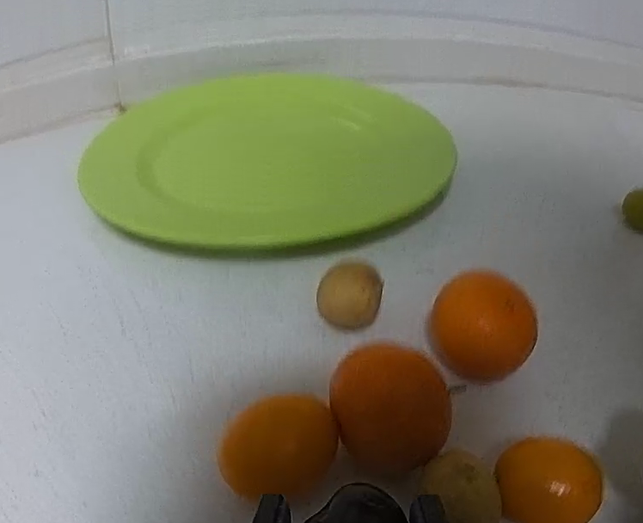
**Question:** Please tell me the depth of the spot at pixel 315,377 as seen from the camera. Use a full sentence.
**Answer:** Looking through the camera, the spot at pixel 315,377 is about 19.1 centimetres away.

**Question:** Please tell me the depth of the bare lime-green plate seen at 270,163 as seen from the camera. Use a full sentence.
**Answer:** Looking through the camera, the bare lime-green plate seen at 270,163 is about 30.8 centimetres away.

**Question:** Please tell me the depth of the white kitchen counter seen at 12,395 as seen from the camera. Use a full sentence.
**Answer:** Looking through the camera, the white kitchen counter seen at 12,395 is about 18.0 centimetres away.

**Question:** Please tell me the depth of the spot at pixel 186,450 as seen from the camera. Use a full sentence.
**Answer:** Looking through the camera, the spot at pixel 186,450 is about 16.4 centimetres away.

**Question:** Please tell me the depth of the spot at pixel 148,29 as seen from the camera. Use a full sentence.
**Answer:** Looking through the camera, the spot at pixel 148,29 is about 38.1 centimetres away.

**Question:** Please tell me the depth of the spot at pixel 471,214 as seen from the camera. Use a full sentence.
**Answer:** Looking through the camera, the spot at pixel 471,214 is about 28.2 centimetres away.

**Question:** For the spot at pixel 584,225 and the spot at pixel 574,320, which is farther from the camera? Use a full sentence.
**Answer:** Of the spot at pixel 584,225 and the spot at pixel 574,320, the camera is farther from the spot at pixel 584,225.

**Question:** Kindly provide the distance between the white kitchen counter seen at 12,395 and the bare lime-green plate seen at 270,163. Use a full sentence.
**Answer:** The direct distance between the white kitchen counter seen at 12,395 and the bare lime-green plate seen at 270,163 works out to 19.0 centimetres.

